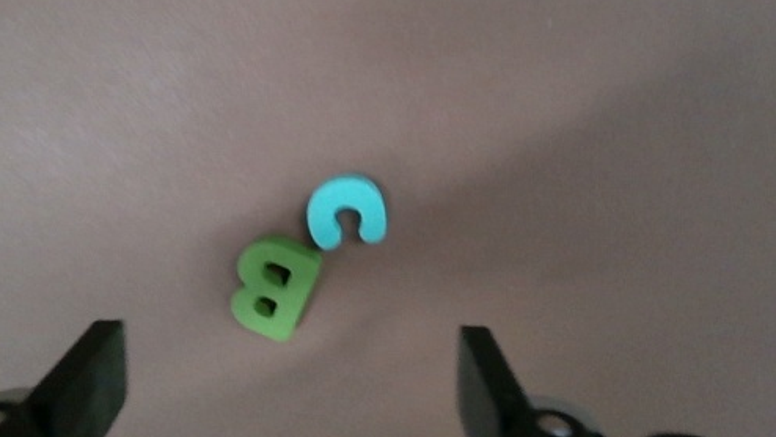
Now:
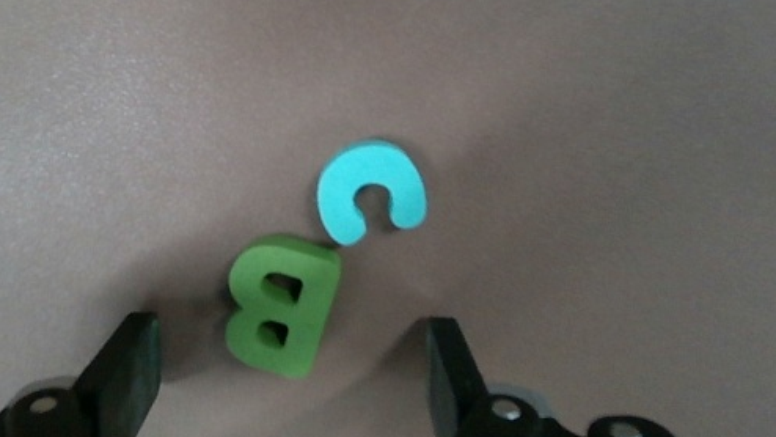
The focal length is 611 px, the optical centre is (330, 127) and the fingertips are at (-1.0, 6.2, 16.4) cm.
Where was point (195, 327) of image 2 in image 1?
[211, 292]
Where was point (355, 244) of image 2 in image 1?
[333, 249]
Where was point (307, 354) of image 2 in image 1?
[289, 324]
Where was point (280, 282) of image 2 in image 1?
[274, 270]
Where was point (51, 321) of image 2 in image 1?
[109, 278]
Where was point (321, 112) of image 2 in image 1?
[320, 149]
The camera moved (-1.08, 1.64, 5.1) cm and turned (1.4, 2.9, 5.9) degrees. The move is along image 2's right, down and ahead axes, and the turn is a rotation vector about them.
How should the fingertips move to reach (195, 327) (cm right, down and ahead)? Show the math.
Match in image 1: (211, 292)
Lens distortion: small
Corrected for the turn = (211, 292) rotated by (-1.4, -2.9, -5.9) degrees = (196, 323)
Parallax in y = 323 − 327 = -4 px, too small to triangulate
Depth by eye ≈ 15.3 cm
Right of the camera = (x − centre x) × depth ÷ focal length = (195 − 330) × 15.3 ÷ 611 = -3.4 cm
Down from the camera = (y − centre y) × depth ÷ focal length = (327 − 127) × 15.3 ÷ 611 = 5.0 cm
Offset = (right, down, depth) − fingertips = (-3.4, 5.0, 15.3) − (-1.0, 6.2, 16.4) = (-2.4, -1.2, -1.1) cm
Between the fingers? maybe
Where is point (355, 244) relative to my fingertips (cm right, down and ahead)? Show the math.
Match in image 1: (333, 249)
Lens distortion: small
Corrected for the turn = (333, 249) rotated by (-1.4, -2.9, -5.9) degrees = (315, 265)
Parallax in x = 315 − 355 = -40 px
Pixels from centre = 315 − 330 = -15 px
Depth = (focal length × move right − pixels from centre × move ahead) ÷ parallax = (611 × (-1.08) − (-15) × 5.1) ÷ (-40) = (-659.88 − (-76.5)) ÷ (-40) = -583.38 ÷ (-40) = 14.6 cm
Right of the camera = (x − centre x) × depth ÷ focal length = (355 − 330) × 14.6 ÷ 611 = 0.6 cm
Down from the camera = (y − centre y) × depth ÷ focal length = (244 − 127) × 14.6 ÷ 611 = 2.8 cm
Offset = (right, down, depth) − fingertips = (0.6, 2.8, 14.6) − (-1.0, 6.2, 16.4) = (1.6, -3.4, -1.8) cm
Between the fingers? no
